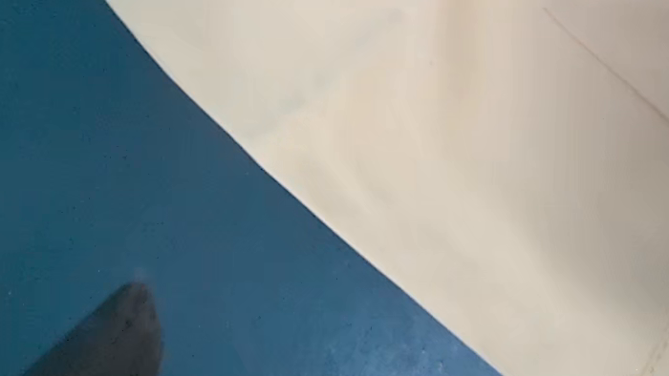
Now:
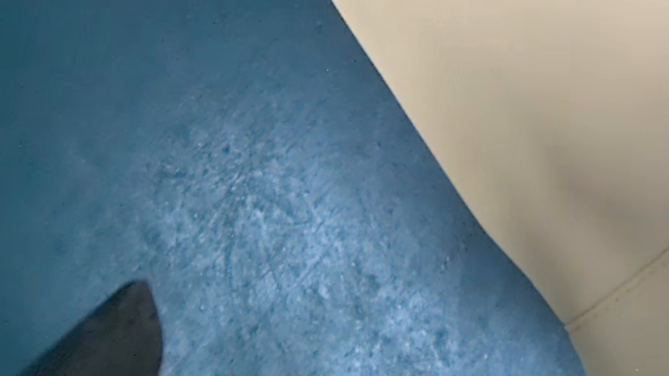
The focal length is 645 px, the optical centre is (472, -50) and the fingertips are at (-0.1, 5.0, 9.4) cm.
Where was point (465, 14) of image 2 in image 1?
[448, 204]
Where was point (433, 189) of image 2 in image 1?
[475, 369]
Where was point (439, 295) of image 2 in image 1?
out of view
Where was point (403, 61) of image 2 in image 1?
[413, 266]
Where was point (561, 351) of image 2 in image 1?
out of view
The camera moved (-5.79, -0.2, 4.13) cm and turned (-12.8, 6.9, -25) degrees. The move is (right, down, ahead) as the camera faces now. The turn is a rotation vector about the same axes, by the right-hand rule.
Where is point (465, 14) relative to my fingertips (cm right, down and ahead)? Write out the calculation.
In image 1: (448, 204)
Lens distortion: small
With the camera's turn undone = (448, 204) rotated by (12.8, -6.9, 25) degrees = (303, 8)
Parallax in x = 303 − 465 = -162 px
Pixels from centre = 303 − 472 = -169 px
Depth = (focal length × move right − pixels from centre × move ahead) ÷ parallax = (645 × (-5.79) − (-169) × 4.13) ÷ (-162) = (-3734.55 − (-697.97)) ÷ (-162) = -3036.58 ÷ (-162) = 18.7 cm
Right of the camera ≈ -0.2 cm
Down from the camera ≈ 1.7 cm
Offset = (right, down, depth) − fingertips = (-0.2, 1.7, 18.7) − (-0.1, 5.0, 9.4) = (-0.1, -3.3, 9.3) cm
Between the fingers? no
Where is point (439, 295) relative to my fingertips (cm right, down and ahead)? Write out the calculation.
In image 1: out of view, so can't triangulate
Estimated depth ≈ 18.2 cm
Right of the camera ≈ -0.9 cm
Down from the camera ≈ 9.2 cm
Offset = (right, down, depth) − fingertips = (-0.9, 9.2, 18.2) − (-0.1, 5.0, 9.4) = (-0.8, 4.2, 8.8) cm
Between the fingers? no
